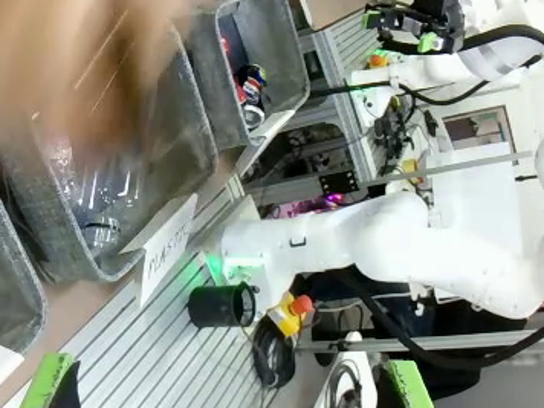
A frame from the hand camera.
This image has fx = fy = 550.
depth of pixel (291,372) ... 1.240 m.
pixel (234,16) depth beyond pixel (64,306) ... 0.417 m.
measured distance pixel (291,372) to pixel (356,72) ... 1.314 m.
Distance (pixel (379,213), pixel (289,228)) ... 0.202 m.
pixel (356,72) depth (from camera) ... 2.148 m.
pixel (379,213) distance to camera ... 0.951 m.
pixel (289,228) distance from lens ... 1.079 m.
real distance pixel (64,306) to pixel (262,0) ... 0.680 m.
